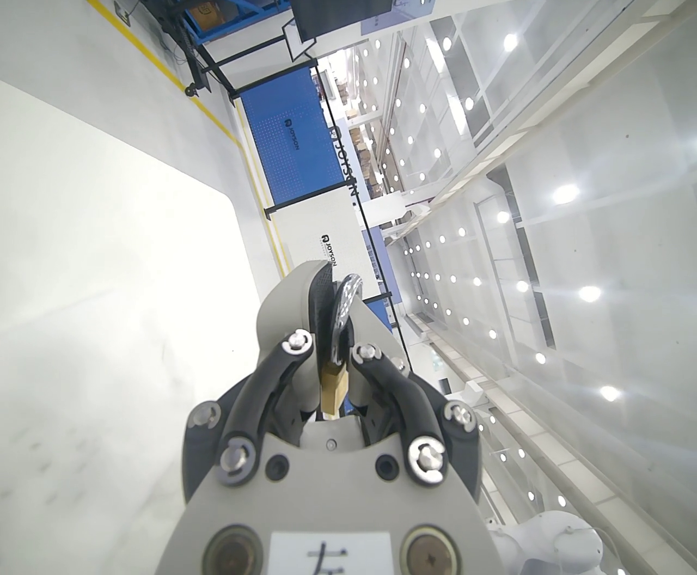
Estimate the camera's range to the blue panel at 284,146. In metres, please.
3.211

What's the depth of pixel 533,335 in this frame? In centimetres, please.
459.8

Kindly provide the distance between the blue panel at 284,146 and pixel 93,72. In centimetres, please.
228.6

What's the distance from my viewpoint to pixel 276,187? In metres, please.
3.295

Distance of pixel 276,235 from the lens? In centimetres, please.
336.9

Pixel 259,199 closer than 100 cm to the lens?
No

